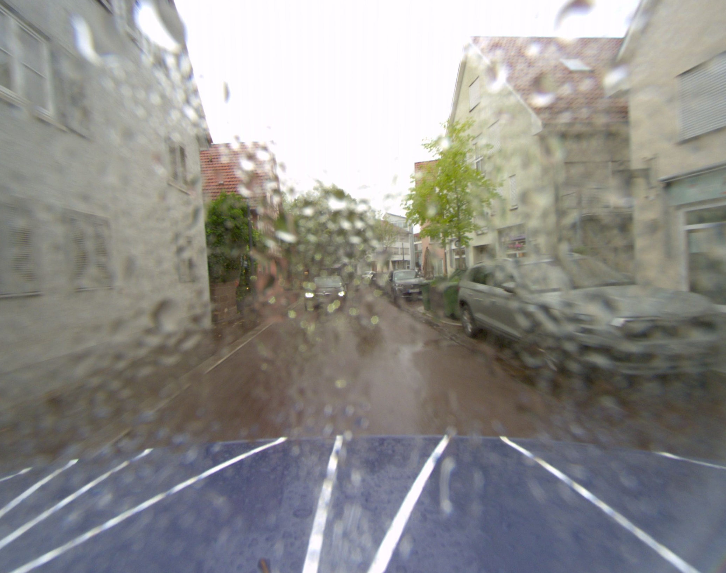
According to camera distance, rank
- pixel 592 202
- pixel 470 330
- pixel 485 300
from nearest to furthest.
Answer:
pixel 485 300
pixel 470 330
pixel 592 202

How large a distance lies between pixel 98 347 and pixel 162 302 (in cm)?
214

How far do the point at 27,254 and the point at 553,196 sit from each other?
14.7 m

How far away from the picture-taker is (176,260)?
7.73 m

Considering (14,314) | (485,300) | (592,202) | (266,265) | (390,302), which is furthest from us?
(266,265)

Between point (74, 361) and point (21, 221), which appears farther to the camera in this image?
point (74, 361)

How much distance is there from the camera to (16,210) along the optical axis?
3765 millimetres

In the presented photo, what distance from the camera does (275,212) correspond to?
22.3 metres

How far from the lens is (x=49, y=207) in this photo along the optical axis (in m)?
4.24

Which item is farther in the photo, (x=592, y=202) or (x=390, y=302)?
(x=390, y=302)

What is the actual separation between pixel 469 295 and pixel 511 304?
1.76 meters

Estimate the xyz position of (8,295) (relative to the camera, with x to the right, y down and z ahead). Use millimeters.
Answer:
(-4404, 111, 3645)

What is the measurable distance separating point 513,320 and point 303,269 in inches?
1444

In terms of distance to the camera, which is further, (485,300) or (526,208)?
(526,208)

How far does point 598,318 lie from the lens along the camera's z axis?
154 inches

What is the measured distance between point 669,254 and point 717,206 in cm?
121

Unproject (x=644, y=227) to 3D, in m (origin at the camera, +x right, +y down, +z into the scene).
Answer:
(6.66, -1.42, 8.07)

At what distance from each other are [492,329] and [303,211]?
129ft

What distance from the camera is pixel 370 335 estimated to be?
8450 millimetres

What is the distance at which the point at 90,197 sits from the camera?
16.4 ft

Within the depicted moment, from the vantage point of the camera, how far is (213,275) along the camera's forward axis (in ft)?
33.5

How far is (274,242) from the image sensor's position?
21.7 m

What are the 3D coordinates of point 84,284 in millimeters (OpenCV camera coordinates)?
(-4480, -37, 4801)
